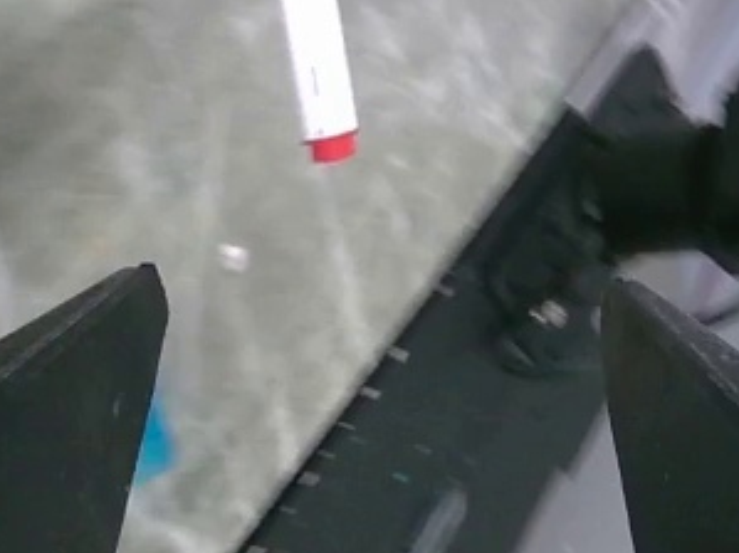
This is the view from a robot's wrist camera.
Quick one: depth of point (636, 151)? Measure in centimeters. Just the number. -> 44.6
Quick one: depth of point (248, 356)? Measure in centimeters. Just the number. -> 33.7
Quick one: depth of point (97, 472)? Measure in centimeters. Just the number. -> 12.6
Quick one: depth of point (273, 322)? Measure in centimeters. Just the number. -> 34.5
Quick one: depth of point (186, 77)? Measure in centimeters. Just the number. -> 32.0
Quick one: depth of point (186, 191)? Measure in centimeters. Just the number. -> 32.0
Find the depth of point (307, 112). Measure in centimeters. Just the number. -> 21.2
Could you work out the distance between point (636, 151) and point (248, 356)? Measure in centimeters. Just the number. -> 21.6
